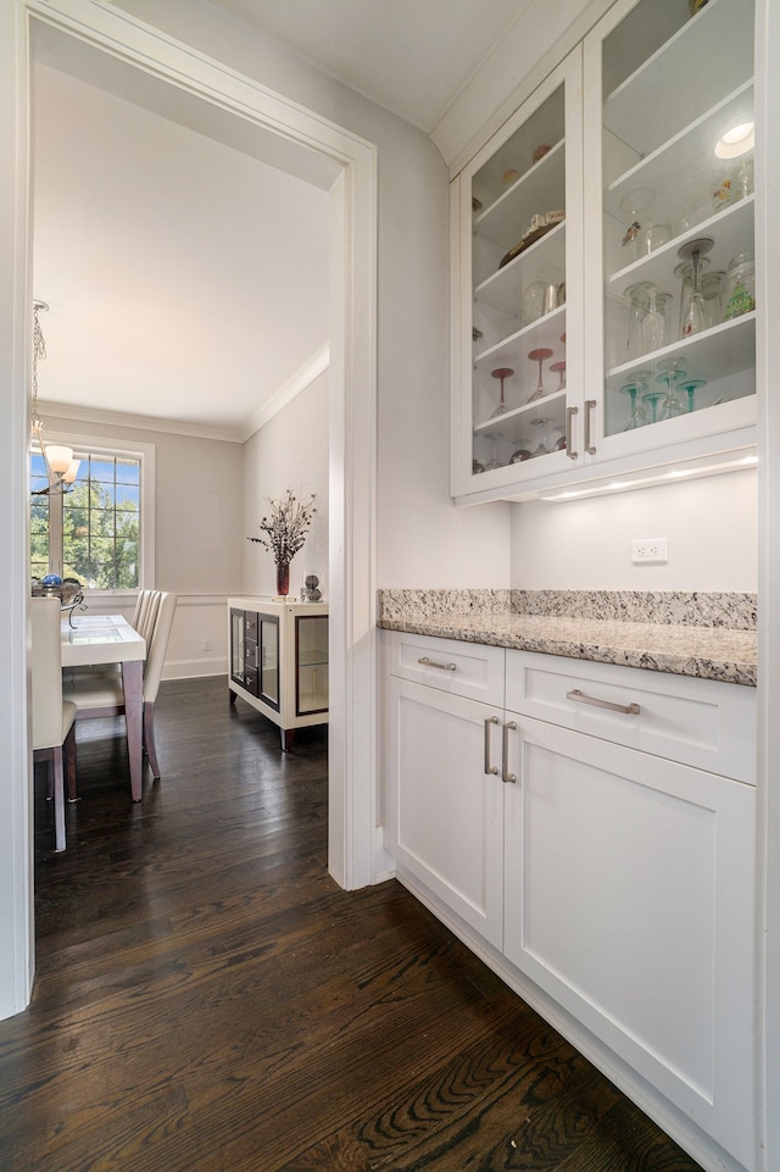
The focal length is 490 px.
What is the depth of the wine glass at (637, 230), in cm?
131.0
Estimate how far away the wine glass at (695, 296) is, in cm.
121.8
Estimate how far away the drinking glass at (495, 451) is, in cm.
172.0
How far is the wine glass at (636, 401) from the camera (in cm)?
130.9
